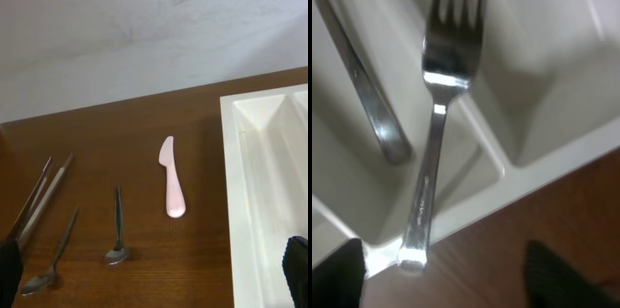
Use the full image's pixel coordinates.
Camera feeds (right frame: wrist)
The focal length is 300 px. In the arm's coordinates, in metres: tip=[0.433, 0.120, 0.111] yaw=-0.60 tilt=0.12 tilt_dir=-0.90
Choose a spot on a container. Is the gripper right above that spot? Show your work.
Container: pixel (589, 101)
Going straight down, the gripper lands at: (422, 120)
Error right in the image: about 0.097 m
Error up in the image: about 0.021 m
Image right, in the arm's axes = (cos(yaw), sin(yaw)) = (cos(-0.60), sin(-0.60)) = (0.825, -0.565)
Image up, in the arm's axes = (-sin(yaw), cos(yaw)) = (0.565, 0.825)
Move = error right * image right + error up * image up = 0.097 * (0.825, -0.565) + 0.021 * (0.565, 0.825) = (0.092, -0.037) m
Goal = tip + move = (0.433, 0.120) + (0.092, -0.037) = (0.525, 0.083) m
Length of the move = sqrt(0.092^2 + (-0.037)^2) = 0.099 m
Lined up (within 0.02 m)? 0.099 >= 0.02, so no
